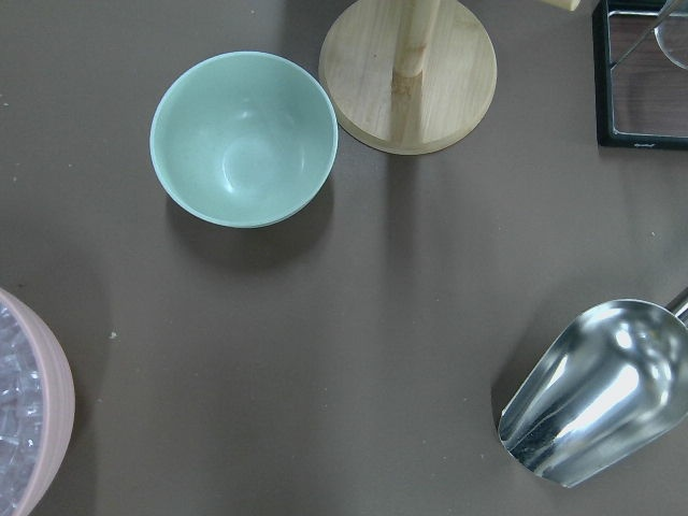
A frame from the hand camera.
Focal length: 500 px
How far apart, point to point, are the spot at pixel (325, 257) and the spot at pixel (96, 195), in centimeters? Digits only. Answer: 19.5
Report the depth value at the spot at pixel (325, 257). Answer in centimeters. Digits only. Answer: 39.7
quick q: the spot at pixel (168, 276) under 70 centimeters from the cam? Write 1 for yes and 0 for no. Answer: 1
